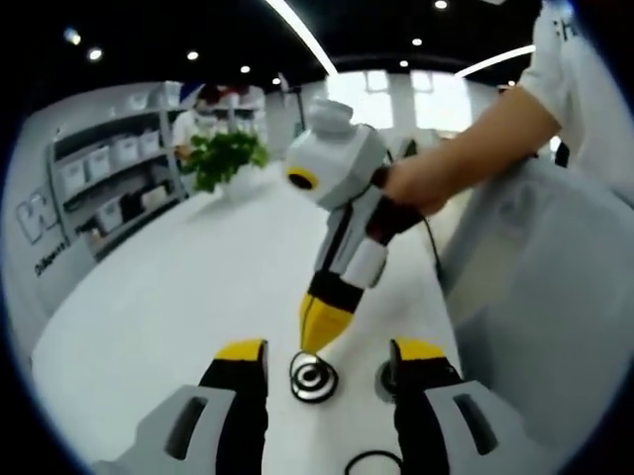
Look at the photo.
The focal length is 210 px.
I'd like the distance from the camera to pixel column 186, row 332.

roughly 0.23 m

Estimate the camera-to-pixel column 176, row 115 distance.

roughly 1.81 m

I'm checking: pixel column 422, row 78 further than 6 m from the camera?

no

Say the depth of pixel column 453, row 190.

roughly 0.17 m

